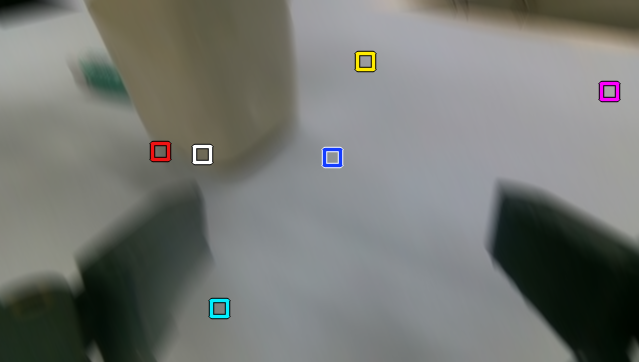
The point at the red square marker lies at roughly 22 cm from the camera.
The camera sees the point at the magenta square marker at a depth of 25 cm.
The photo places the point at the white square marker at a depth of 18 cm.
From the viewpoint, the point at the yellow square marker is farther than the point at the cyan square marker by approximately 17 cm.
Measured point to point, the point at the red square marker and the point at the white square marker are 5 cm apart.
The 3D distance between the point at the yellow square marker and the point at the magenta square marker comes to 20 cm.
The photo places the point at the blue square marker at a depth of 21 cm.
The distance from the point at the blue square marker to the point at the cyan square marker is 11 cm.
